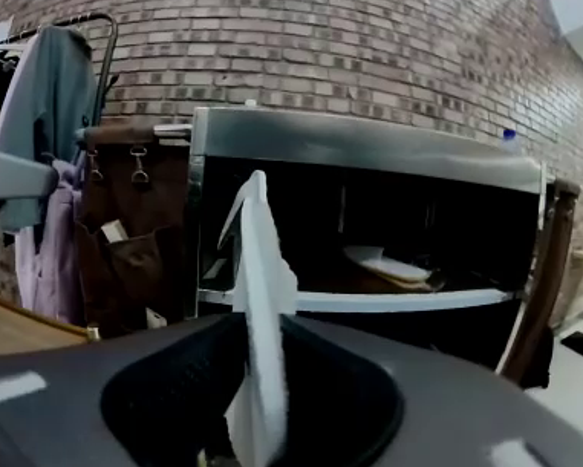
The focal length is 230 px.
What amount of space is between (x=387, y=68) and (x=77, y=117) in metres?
1.166

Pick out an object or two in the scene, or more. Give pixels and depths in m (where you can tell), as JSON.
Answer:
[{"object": "steel cart", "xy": [368, 150], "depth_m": 0.336}, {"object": "dark bag", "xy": [113, 221]}, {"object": "slipper", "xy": [259, 325]}]

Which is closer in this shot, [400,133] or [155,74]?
[400,133]

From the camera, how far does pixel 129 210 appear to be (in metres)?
0.361

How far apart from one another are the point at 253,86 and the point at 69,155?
657 millimetres

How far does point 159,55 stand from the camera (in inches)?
25.10

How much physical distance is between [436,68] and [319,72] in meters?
0.575

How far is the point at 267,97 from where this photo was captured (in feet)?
2.416

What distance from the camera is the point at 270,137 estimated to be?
0.320m

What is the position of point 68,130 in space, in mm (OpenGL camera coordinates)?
(-659, 283, -456)

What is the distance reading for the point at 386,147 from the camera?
337 mm

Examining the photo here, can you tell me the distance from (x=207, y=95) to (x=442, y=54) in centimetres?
107.9

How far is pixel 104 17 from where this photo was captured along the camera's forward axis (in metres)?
0.402

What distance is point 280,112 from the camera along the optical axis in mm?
313

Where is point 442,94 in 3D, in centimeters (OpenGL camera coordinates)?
(69.2, 58.1, -83.2)

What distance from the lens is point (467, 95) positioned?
852 millimetres

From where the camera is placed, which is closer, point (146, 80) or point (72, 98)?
point (72, 98)

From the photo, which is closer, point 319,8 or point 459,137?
point 459,137
